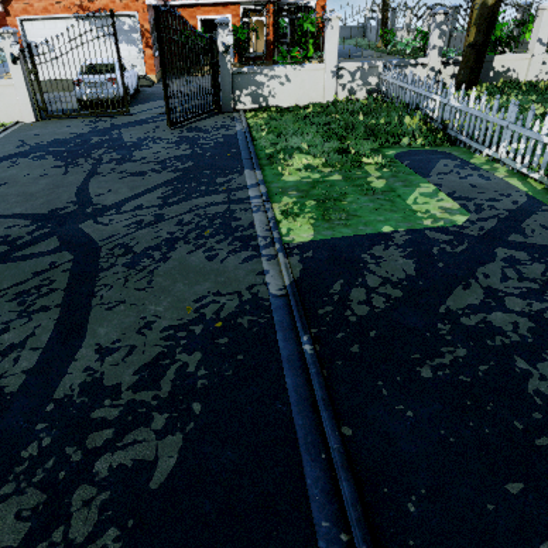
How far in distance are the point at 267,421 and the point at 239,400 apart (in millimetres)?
319

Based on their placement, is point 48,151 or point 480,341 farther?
point 48,151

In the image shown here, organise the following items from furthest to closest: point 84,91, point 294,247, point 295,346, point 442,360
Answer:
1. point 84,91
2. point 294,247
3. point 295,346
4. point 442,360

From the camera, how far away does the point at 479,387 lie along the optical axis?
3.79 meters

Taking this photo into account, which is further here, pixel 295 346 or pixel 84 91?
pixel 84 91

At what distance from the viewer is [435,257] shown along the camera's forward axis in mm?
5654

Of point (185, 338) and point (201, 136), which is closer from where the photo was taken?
point (185, 338)

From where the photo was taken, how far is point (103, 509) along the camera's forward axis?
2902 millimetres

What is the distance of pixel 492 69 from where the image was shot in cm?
1502

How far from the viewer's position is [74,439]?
337 centimetres

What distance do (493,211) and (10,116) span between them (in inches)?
552

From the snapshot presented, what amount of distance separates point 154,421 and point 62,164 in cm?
801

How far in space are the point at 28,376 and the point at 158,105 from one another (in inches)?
539

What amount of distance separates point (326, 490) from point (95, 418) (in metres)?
1.88

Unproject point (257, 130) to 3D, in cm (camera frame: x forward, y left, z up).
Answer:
(1221, 47, 387)

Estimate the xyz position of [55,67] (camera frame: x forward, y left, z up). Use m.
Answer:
(19.92, 9.93, 9.38)

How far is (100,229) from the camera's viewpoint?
669cm

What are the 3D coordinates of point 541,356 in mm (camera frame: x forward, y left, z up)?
(4081, -2310, -719)

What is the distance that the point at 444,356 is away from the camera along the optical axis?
4129 mm

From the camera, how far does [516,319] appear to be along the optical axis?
4.54m

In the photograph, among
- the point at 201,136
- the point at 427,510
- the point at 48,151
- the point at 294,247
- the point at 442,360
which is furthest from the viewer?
the point at 201,136

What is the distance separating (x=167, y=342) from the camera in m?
4.39

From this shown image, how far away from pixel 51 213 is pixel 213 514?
19.7 ft
